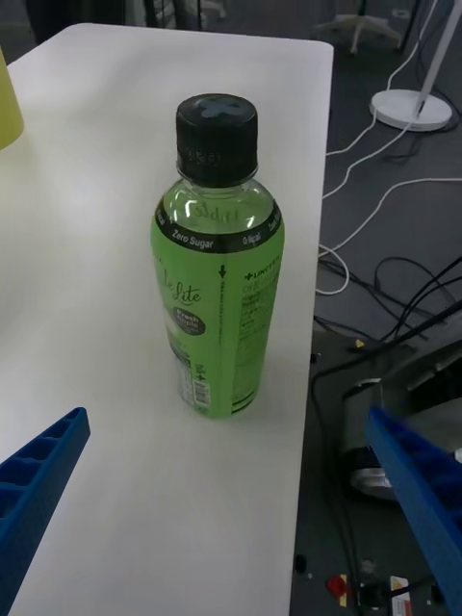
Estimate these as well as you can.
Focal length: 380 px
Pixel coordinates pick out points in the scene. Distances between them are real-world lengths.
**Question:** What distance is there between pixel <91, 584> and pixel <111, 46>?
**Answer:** Approx. 92.1cm

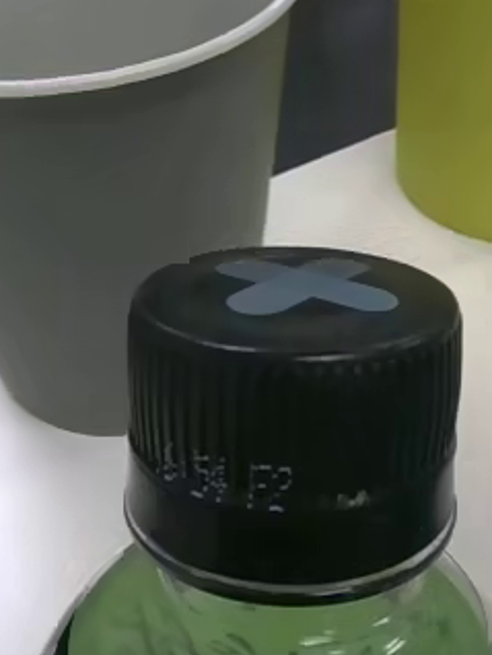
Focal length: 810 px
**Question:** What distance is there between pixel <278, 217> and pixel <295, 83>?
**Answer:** Approx. 165.3cm

